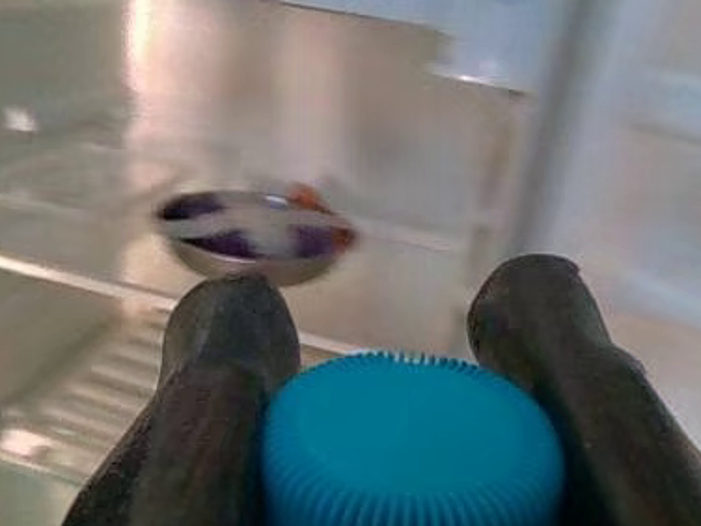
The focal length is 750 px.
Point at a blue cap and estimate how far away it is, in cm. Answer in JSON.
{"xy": [414, 467], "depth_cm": 6.6}
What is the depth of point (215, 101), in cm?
69.9
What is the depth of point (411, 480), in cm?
6.4
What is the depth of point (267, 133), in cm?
69.2
